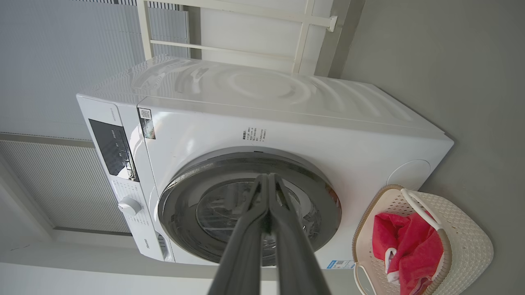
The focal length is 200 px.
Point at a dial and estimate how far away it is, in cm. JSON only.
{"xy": [129, 206], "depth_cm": 53.5}
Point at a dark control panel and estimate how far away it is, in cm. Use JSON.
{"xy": [112, 149], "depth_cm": 44.8}
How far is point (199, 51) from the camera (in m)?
1.190
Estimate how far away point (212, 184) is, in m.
0.461
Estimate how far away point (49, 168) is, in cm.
151.4
